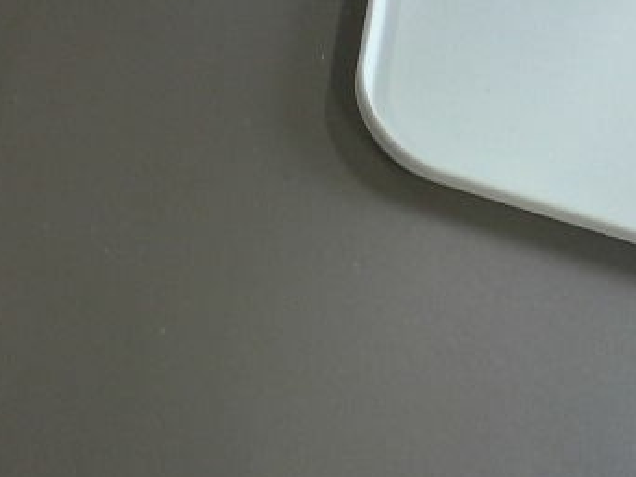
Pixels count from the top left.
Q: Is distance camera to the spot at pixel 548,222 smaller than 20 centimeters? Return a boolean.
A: false
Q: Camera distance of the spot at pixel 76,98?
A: 28.2 centimeters
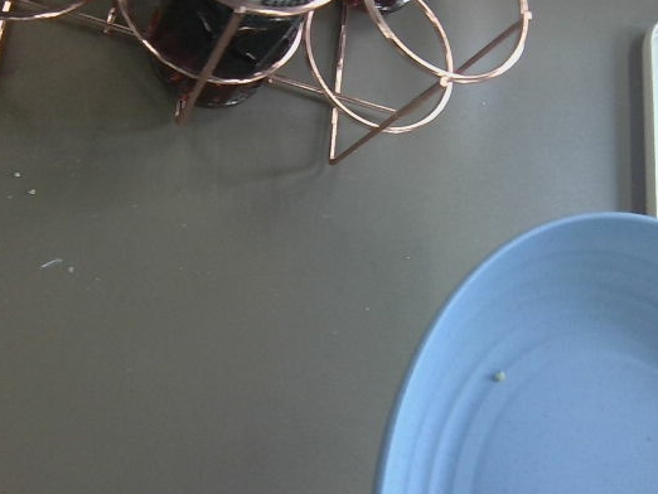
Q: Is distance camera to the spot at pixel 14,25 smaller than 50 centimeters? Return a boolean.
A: true
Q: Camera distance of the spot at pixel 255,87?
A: 30.7 centimeters
